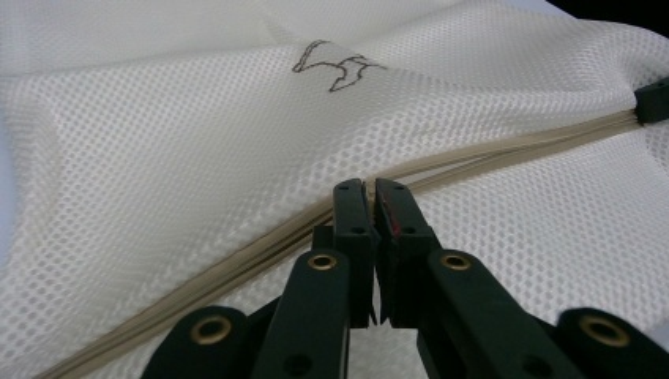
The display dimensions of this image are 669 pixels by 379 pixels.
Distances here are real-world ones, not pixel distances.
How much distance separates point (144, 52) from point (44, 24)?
2.72 inches

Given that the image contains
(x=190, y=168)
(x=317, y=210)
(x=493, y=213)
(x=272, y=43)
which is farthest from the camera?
(x=272, y=43)

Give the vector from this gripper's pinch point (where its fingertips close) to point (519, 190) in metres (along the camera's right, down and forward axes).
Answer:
(0.077, -0.007, 0.046)

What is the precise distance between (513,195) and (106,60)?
262 mm

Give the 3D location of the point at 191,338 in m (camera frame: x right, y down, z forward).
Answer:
(-0.023, 0.024, 0.055)

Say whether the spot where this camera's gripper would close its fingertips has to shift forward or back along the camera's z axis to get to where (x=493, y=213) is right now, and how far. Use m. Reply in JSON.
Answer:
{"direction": "forward", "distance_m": 0.026}

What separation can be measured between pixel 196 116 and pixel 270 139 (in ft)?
0.151

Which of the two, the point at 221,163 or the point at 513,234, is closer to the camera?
the point at 513,234

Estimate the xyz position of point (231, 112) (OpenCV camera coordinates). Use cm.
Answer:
(-6.3, -4.6, 20.6)

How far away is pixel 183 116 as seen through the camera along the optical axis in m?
0.197

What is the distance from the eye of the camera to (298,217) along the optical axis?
11.4cm

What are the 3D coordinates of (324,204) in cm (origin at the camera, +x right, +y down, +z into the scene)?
(-0.4, 0.5, 11.5)

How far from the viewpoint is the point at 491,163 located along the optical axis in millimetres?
163

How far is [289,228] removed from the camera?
11.5 cm

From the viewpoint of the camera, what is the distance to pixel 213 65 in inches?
8.35

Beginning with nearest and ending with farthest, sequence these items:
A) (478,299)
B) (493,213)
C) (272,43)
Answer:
(478,299), (493,213), (272,43)

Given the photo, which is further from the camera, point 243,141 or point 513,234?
point 243,141

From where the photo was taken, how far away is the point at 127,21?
25.4cm

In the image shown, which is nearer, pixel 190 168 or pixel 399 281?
pixel 399 281

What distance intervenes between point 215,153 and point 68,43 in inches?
5.65

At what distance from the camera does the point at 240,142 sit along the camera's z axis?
19.8 cm

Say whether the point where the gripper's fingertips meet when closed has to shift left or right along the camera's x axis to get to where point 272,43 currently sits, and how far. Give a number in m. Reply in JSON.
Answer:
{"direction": "left", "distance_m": 0.059}

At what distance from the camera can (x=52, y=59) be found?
8.67 inches

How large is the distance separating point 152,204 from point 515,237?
0.550 feet

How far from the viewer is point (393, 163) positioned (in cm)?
13.0

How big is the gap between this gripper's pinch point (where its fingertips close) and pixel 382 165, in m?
0.023

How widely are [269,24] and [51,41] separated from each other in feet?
0.500
